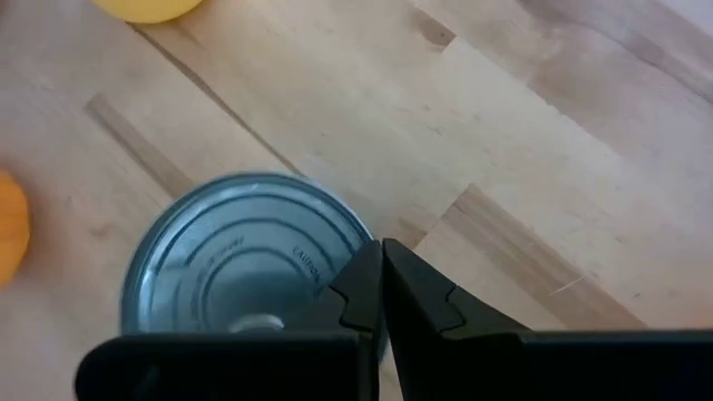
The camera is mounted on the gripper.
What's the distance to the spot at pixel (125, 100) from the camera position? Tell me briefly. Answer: It's roughly 0.164 meters from the lens.
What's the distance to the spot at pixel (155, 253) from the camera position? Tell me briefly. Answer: It's roughly 0.117 meters from the lens.
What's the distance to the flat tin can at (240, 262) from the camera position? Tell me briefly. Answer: It's roughly 0.120 meters from the lens.
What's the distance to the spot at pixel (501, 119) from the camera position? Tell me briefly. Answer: It's roughly 0.144 meters from the lens.
